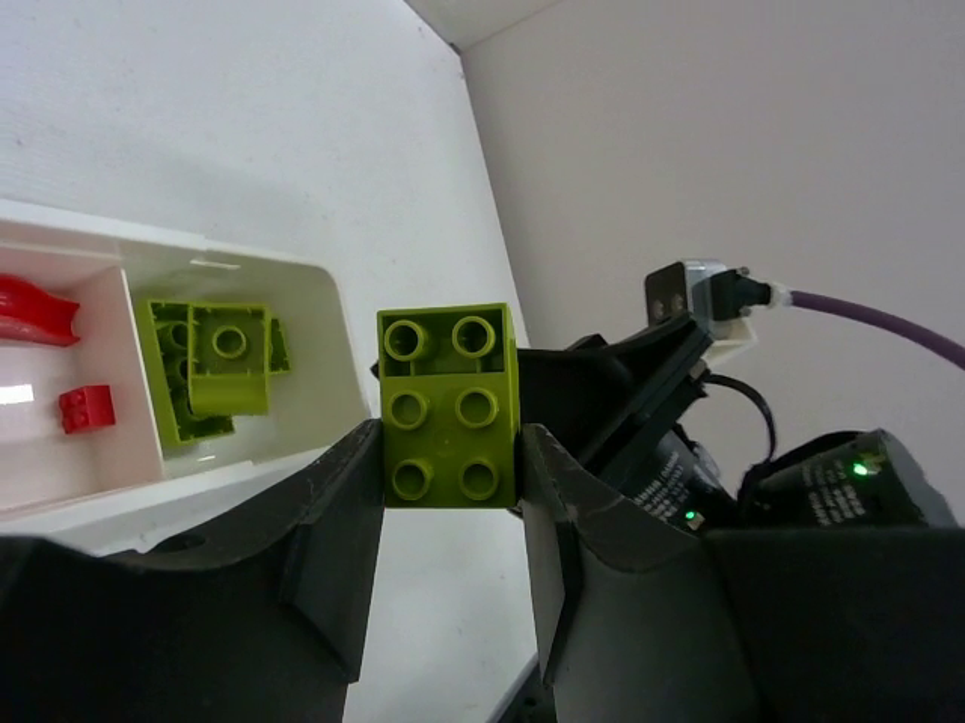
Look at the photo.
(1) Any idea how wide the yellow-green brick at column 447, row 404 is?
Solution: 3.3 cm wide.
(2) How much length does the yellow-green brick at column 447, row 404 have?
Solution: I'd say 4.8 cm.
